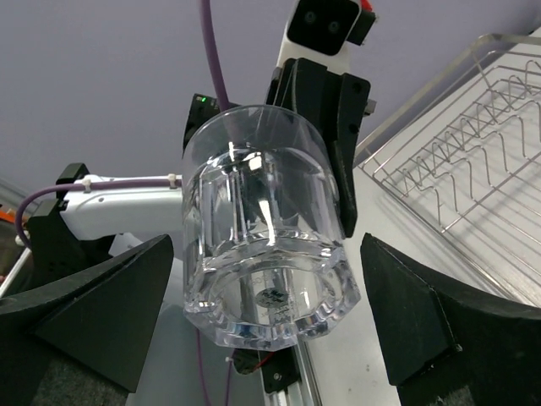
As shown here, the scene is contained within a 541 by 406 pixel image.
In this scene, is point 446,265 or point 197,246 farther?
point 446,265

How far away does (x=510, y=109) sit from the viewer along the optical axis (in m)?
0.567

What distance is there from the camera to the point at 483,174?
20.84 inches

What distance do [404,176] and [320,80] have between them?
467mm

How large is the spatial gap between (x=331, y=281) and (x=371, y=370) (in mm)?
426

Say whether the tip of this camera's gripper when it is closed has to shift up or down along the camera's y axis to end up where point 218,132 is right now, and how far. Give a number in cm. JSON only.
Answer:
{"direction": "up", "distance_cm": 5.1}

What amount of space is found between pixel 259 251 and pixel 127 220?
307 millimetres

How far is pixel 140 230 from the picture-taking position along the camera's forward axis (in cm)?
38.0

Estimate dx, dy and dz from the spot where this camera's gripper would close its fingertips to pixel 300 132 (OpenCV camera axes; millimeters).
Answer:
(16, -51, 10)

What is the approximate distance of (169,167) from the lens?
0.692 m

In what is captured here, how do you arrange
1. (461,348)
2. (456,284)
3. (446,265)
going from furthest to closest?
1. (446,265)
2. (456,284)
3. (461,348)

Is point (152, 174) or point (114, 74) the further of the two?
point (152, 174)

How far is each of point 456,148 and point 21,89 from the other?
0.766 metres

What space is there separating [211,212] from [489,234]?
475 mm

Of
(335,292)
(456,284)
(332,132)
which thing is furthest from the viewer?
(332,132)

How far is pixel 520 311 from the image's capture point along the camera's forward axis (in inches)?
2.54

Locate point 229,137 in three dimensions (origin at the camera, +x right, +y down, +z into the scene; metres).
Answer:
(-0.022, -0.029, 0.151)

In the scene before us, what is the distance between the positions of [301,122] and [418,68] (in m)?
0.627

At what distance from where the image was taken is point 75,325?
0.080 m

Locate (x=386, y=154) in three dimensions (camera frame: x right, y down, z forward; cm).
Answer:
(23.2, -9.9, 70.2)

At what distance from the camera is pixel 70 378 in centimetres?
7.8

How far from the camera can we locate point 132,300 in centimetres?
11.0

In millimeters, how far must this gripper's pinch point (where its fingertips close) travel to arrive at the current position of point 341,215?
46

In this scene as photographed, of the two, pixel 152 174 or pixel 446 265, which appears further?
pixel 152 174

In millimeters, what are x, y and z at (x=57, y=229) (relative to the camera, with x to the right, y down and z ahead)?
(-239, 31, 357)

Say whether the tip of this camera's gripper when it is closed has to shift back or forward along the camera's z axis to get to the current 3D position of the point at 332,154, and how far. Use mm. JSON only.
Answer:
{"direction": "forward", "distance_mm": 46}

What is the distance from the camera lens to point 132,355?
0.110 m
